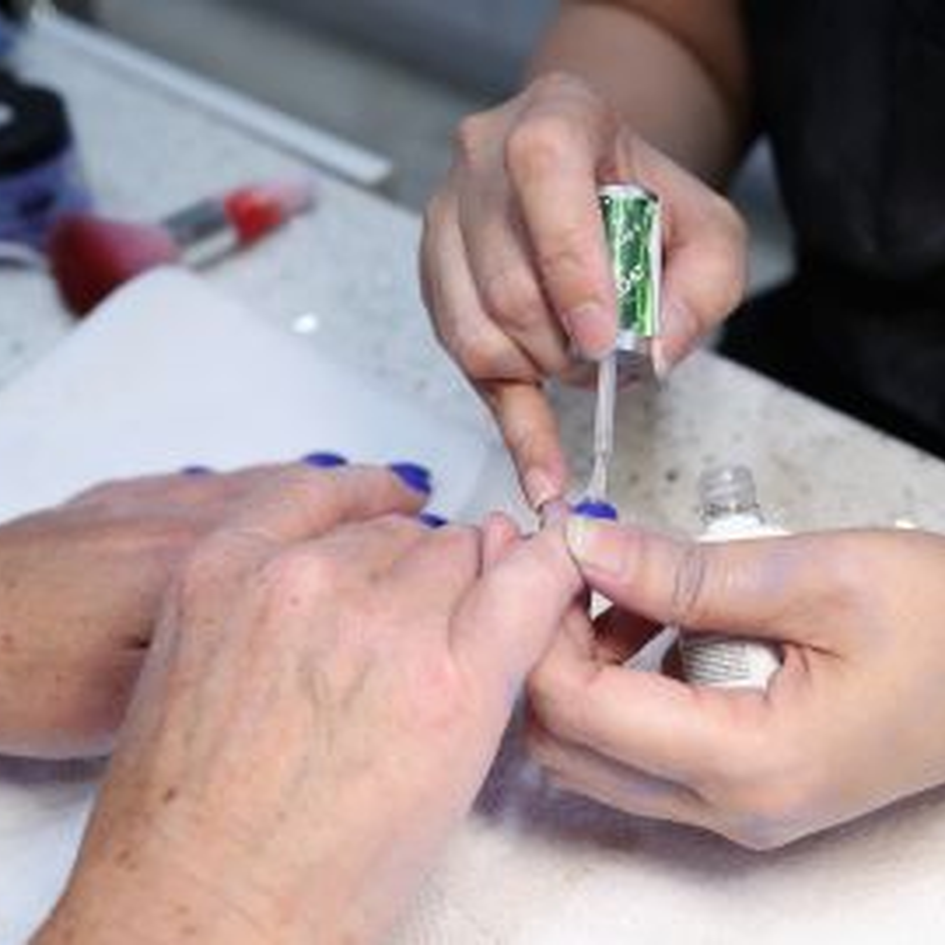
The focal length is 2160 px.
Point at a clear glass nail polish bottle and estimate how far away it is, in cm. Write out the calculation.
Pixel: (729, 526)
Opposite edges: (726, 687), (733, 467)
Apparent size = √((733 − 726)² + (687 − 467)²) = 220 px
Physical size ≈ 5.9 cm
Distance = focal length × physical size / apparent size = 2160 × 5.9 / 220 = 57.9 cm
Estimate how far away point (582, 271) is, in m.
0.62
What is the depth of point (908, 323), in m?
0.81
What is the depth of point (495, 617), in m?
0.56
